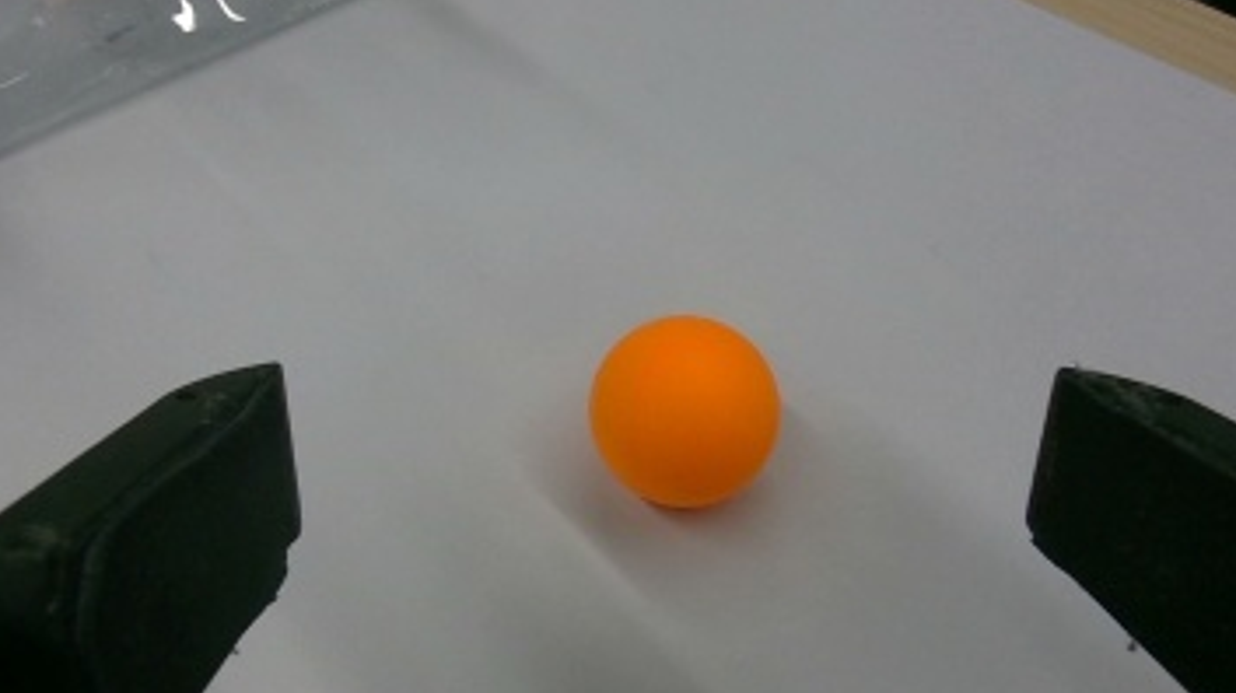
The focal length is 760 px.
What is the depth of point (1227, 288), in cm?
20.8
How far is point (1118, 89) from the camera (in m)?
0.255
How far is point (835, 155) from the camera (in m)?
0.236
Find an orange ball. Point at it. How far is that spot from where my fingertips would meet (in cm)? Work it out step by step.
Where the fingertips would meet: at (657, 403), depth: about 11.2 cm
Orange ball: at (684, 400), depth: about 14.3 cm
Forward = object depth - fingertip depth = 14.3 - 11.2 = 3.1 cm
Right of the fingertips: about 0.8 cm
Down from the fingertips: about 0.2 cm
Total distance = sqrt(forward^2 + right^2 + down^2) = sqrt(3.1^2 + 0.8^2 + 0.2^2) = 3.2 cm
